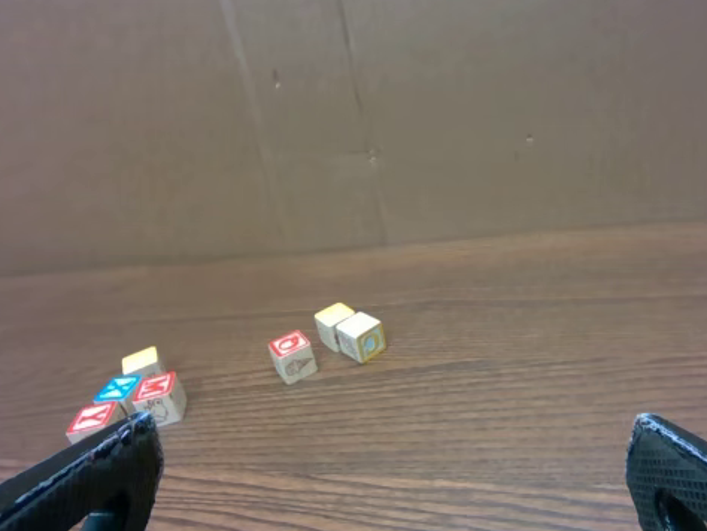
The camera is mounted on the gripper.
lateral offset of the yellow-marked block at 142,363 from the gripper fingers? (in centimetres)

Left 22.8 centimetres.

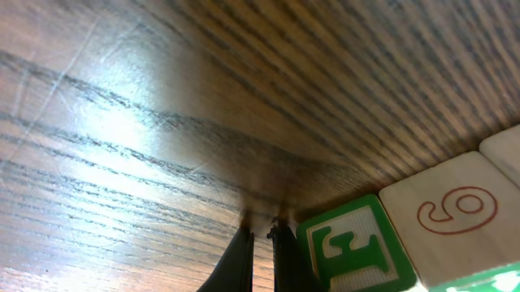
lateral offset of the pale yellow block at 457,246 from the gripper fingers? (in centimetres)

Right 5.0 centimetres.

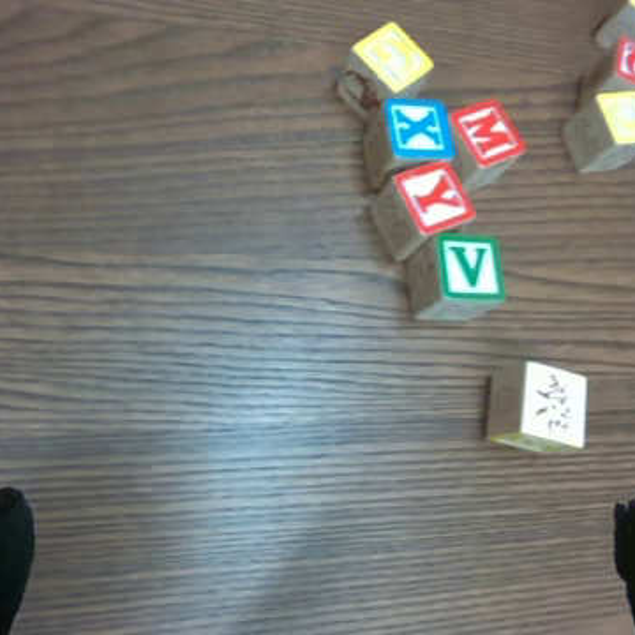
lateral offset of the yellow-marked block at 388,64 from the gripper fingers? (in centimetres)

Right 3.0 centimetres.

